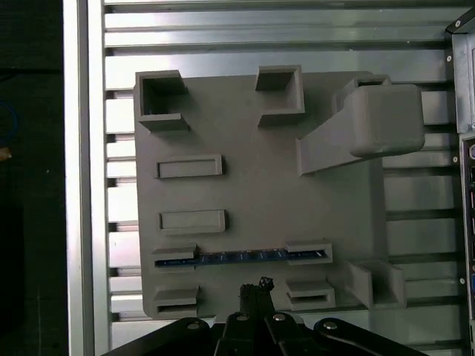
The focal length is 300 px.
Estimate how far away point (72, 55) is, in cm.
26.5
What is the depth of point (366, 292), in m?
0.222
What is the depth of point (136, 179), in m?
0.256
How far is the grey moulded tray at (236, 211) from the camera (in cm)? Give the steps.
Actual size: about 21.6 cm
Opposite edges: (138, 196), (382, 185)
Apparent size = sqrt((382 - 138)^2 + (196 - 185)^2) = 244 px
Depth = focal length * actual size / apparent size = 300 * 21.6 / 244 = 26.6 cm
